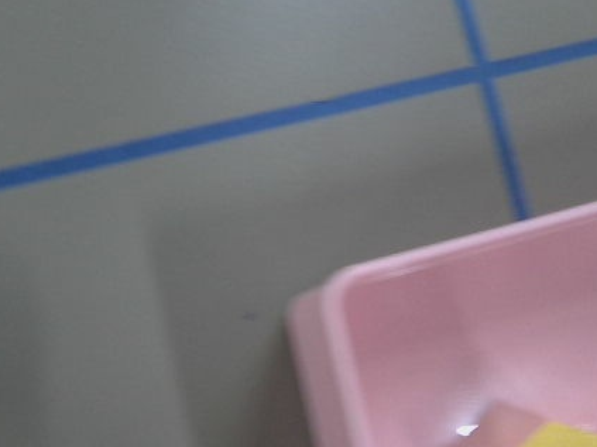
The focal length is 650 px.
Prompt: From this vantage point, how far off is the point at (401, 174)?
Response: 37.2 cm, roughly.

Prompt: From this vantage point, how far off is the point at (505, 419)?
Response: 36.7 cm, roughly.

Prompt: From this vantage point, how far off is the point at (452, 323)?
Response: 36.6 cm, roughly.

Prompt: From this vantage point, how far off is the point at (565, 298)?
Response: 38.5 cm, roughly.

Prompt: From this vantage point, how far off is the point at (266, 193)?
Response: 35.1 cm, roughly.

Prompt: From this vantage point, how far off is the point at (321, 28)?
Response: 37.1 cm, roughly.

